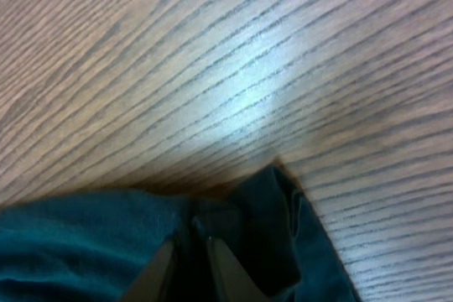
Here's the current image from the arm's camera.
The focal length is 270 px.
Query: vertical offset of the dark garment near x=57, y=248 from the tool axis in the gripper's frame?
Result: 0.096 m down
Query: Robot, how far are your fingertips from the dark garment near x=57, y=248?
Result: about 0.177 m
